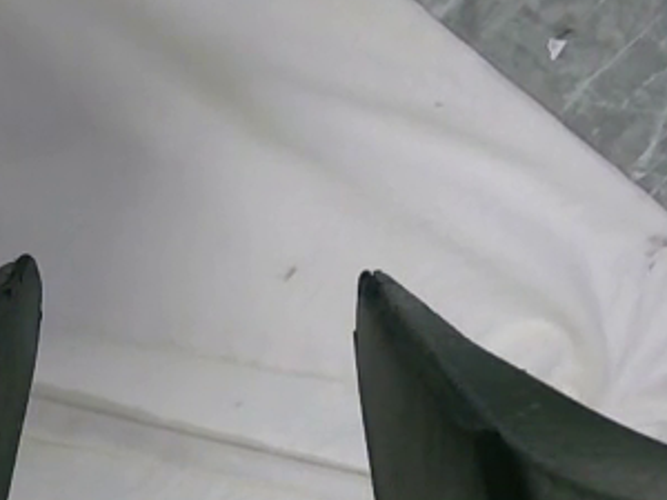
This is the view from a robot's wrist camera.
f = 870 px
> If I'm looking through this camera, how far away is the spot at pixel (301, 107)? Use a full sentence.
Relative to the camera, the spot at pixel (301, 107) sits at a depth of 254 mm.
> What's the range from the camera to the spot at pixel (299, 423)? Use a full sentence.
The range from the camera to the spot at pixel (299, 423) is 321 mm.
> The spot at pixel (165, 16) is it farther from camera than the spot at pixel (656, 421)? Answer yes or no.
no
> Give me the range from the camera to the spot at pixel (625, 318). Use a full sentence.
Relative to the camera, the spot at pixel (625, 318) sits at a depth of 437 mm.
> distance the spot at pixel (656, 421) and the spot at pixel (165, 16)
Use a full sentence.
As the crow flies, the spot at pixel (656, 421) to the spot at pixel (165, 16) is 403 mm.
